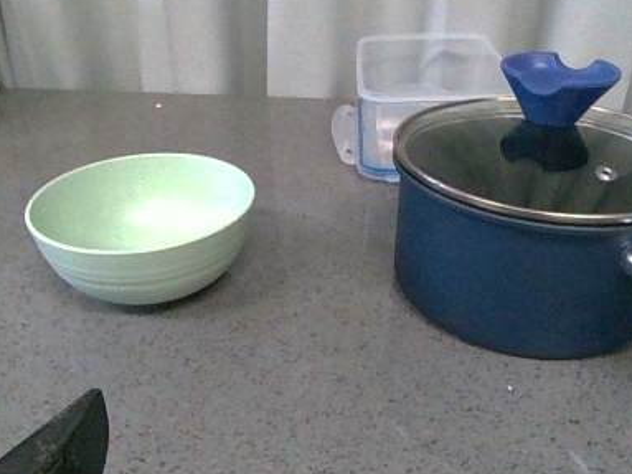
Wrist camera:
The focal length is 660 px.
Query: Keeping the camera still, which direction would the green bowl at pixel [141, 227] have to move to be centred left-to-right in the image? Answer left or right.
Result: right
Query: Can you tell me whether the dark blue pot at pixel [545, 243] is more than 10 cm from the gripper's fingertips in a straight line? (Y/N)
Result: Y
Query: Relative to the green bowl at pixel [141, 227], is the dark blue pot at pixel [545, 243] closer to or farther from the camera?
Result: closer
